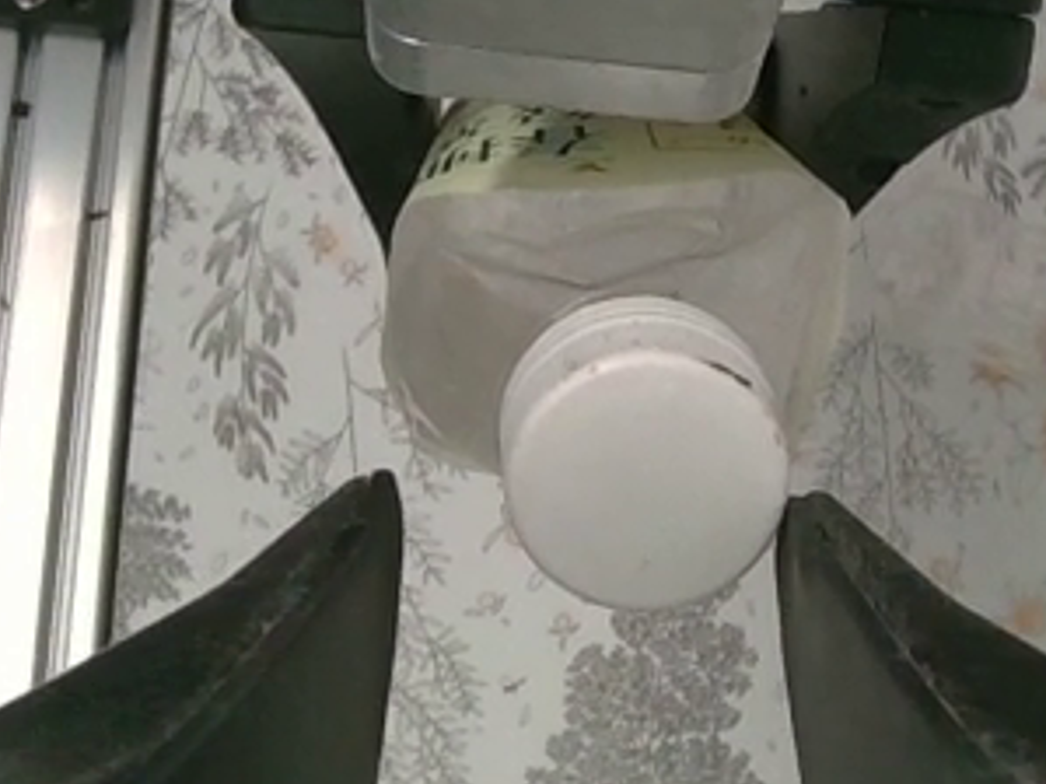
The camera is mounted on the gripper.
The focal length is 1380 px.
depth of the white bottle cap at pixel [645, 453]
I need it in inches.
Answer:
5.5 inches.
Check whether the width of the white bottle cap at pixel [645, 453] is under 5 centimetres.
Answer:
yes
